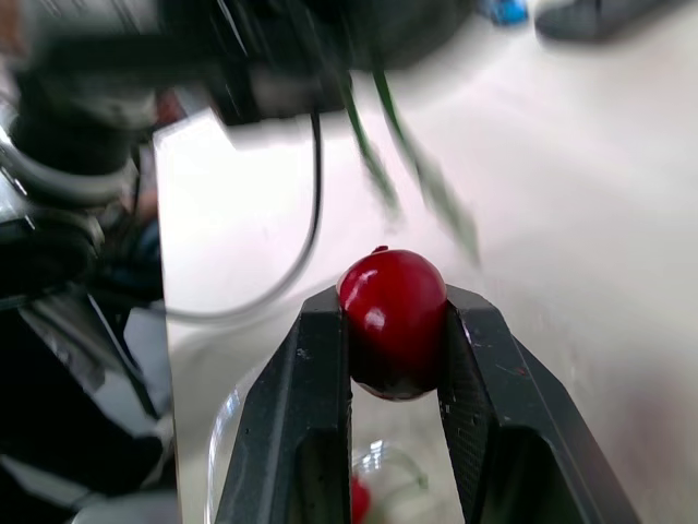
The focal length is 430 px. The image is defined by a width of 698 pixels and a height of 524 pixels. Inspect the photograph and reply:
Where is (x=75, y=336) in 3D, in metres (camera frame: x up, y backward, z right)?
(-0.172, -0.980, -0.634)

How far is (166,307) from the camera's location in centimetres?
37.4

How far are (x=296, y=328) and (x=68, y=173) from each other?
21.3 centimetres

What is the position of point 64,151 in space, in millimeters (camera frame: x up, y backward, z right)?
(57, -218, -147)

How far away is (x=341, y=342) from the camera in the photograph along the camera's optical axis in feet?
0.235

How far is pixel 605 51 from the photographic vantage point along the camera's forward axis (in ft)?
1.405

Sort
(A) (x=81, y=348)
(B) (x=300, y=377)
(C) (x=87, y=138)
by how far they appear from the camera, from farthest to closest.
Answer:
(A) (x=81, y=348) → (C) (x=87, y=138) → (B) (x=300, y=377)

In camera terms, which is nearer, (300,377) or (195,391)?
(300,377)

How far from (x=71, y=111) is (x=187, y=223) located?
0.257m

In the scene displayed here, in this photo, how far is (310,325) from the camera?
7.6cm

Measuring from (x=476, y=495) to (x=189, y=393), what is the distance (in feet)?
0.902

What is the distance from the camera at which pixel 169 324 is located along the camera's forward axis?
0.355 meters

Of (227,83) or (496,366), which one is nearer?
(496,366)

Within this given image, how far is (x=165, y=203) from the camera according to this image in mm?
501

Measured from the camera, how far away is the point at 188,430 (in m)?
0.279

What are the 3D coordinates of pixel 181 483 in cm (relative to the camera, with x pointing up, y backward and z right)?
(-13.2, -25.5, -10.2)

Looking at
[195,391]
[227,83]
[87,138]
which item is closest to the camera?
[227,83]

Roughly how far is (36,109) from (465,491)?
0.245 m

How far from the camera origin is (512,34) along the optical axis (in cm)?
50.9

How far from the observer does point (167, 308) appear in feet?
1.220

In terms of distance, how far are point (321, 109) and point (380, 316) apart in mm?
59
